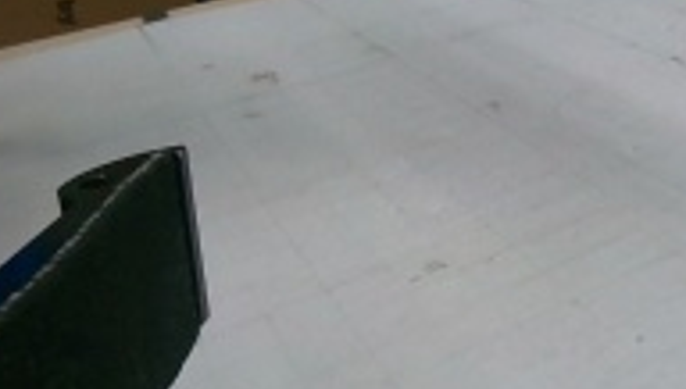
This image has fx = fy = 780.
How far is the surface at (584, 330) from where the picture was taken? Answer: I'd estimate 251 mm.
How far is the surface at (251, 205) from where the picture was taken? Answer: I'd estimate 362 mm.
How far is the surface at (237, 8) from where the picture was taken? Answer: I'd estimate 652 mm.
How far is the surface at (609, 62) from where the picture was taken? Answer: I'd estimate 443 mm.
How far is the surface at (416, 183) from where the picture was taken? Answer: I'd estimate 354 mm.
